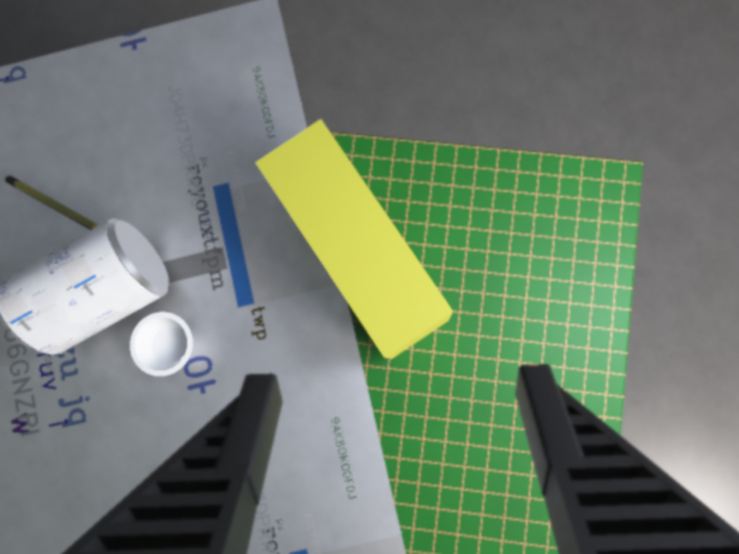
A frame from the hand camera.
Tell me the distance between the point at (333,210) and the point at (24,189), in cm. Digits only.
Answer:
31.5
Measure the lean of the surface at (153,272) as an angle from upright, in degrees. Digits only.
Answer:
0
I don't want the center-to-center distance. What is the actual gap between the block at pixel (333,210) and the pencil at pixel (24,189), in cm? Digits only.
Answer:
16.2
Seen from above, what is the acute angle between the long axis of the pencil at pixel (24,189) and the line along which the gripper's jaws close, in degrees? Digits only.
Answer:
31
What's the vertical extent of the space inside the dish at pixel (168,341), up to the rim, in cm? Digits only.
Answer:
1.5
